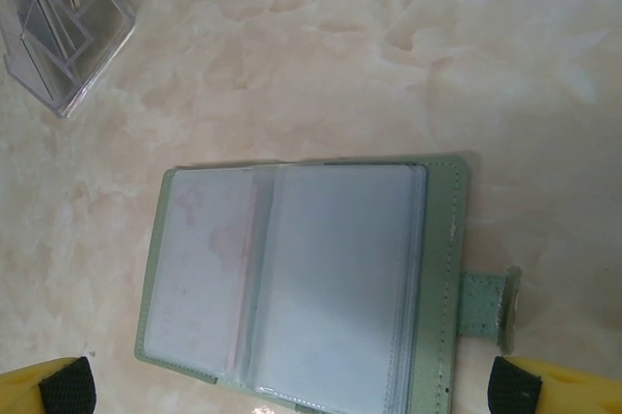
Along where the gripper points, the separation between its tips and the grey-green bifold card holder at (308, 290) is 7.3 cm.
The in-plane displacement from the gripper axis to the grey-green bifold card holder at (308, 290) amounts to 0.8 cm to the right and 2.6 cm down.
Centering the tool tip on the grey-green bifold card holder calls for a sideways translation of 0.8 cm to the right.
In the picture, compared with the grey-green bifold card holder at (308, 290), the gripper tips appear lower.
